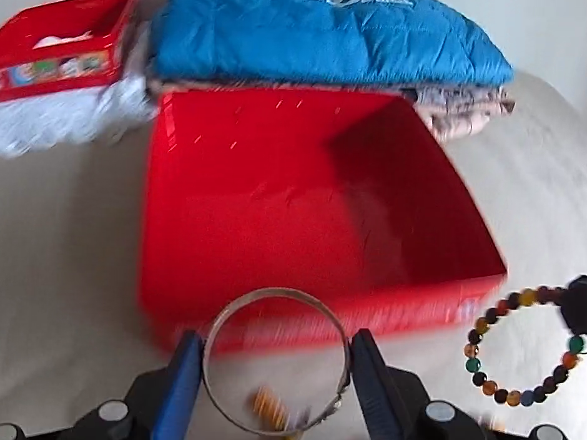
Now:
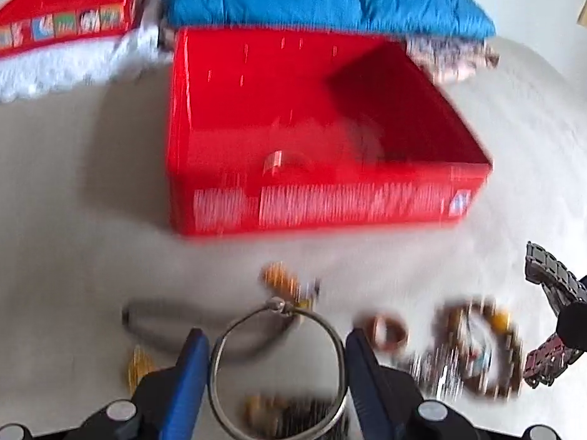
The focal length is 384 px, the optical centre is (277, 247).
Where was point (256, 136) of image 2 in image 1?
[246, 216]
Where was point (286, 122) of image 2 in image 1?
[281, 196]
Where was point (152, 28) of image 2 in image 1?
[137, 79]
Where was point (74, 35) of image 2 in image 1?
[56, 82]
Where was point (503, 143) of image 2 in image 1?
[517, 211]
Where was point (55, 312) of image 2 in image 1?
[39, 428]
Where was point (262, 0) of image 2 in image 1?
[257, 48]
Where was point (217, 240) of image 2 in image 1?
hidden
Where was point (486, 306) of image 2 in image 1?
[484, 422]
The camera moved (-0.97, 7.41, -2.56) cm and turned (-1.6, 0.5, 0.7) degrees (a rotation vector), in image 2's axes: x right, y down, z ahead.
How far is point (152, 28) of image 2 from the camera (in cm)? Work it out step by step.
Match in image 1: (137, 79)
Lens distortion: too large to triangulate
Depth: about 41.5 cm
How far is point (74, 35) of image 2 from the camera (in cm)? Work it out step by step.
Match in image 1: (56, 82)
Lens distortion: too large to triangulate
Depth: about 41.1 cm
